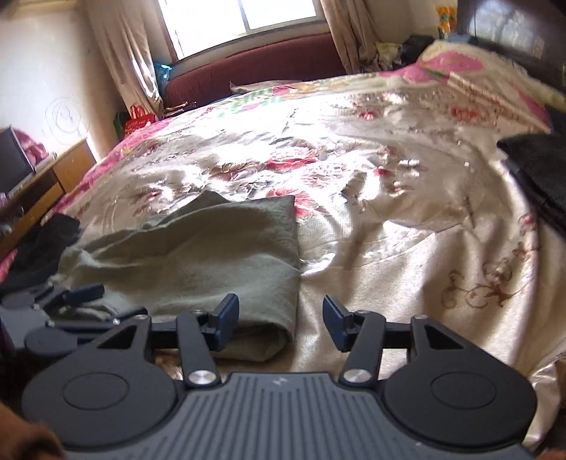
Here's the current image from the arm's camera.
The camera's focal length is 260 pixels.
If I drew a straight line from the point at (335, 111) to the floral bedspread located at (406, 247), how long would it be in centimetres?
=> around 53.5 cm
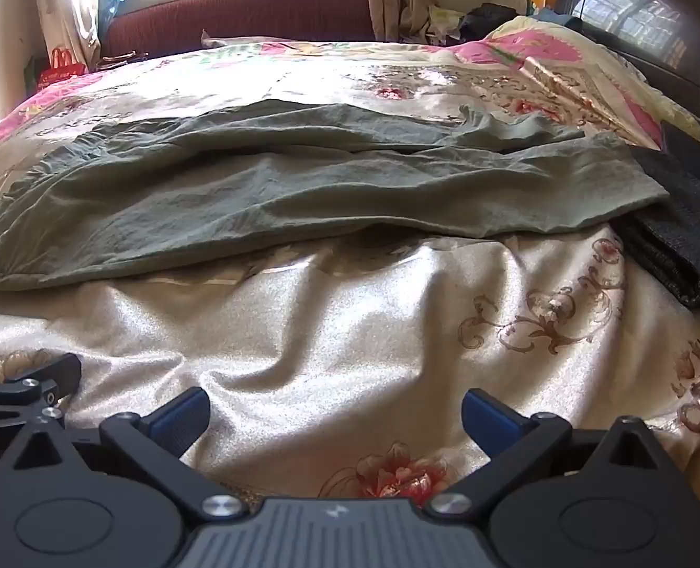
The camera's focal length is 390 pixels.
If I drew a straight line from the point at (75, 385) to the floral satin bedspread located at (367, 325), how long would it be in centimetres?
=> around 15.8 cm
